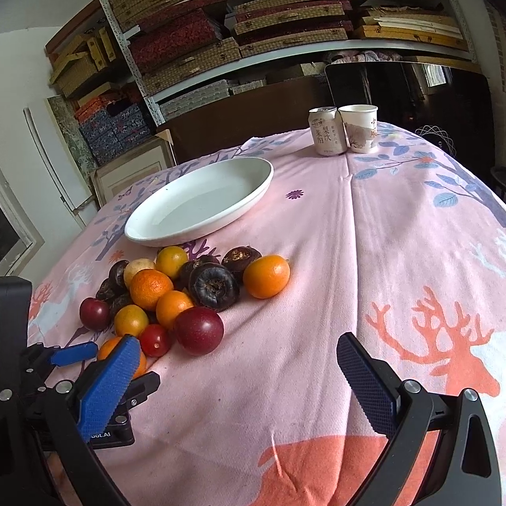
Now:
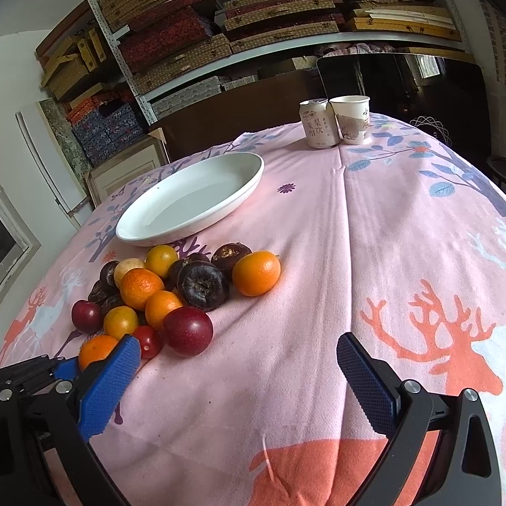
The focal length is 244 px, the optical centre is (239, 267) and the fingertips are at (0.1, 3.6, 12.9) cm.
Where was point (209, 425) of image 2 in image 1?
[218, 422]
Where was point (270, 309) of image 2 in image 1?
[279, 311]
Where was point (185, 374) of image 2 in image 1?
[194, 372]
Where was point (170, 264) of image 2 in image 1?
[180, 265]
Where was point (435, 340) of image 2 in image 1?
[436, 344]
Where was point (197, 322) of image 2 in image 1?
[209, 322]
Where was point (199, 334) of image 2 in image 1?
[211, 334]
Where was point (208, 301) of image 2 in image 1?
[219, 301]
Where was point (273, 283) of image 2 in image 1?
[283, 286]
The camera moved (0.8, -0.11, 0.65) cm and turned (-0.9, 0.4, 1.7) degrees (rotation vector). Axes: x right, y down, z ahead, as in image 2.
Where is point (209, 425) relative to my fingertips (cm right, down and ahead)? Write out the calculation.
In image 1: (218, 422)
Lens distortion: too large to triangulate
Depth ≈ 13.4 cm
Right of the camera ≈ -2.0 cm
Down from the camera ≈ 10.3 cm
From the fingertips = (right, down, depth) - fingertips = (-2.0, 10.3, 13.4) - (0.1, 3.6, 12.9) = (-2.1, 6.7, 0.5) cm
Between the fingers? no
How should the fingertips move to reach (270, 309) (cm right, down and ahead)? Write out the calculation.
In image 1: (279, 311)
Lens distortion: small
With the camera's turn undone = (279, 311) rotated by (0.9, -0.4, -1.7) degrees = (278, 306)
Disparity in x = 278 - 270 = 8 px, too small to triangulate
Depth ≈ 18.9 cm
Right of the camera = (x - centre x) · depth / focal length = (270 - 239) · 18.9 / 244 = 2.4 cm
Down from the camera = (y - centre y) · depth / focal length = (309 - 267) · 18.9 / 244 = 3.3 cm
From the fingertips = (right, down, depth) - fingertips = (2.4, 3.3, 18.9) - (0.1, 3.6, 12.9) = (2.3, -0.3, 6.0) cm
Between the fingers? no
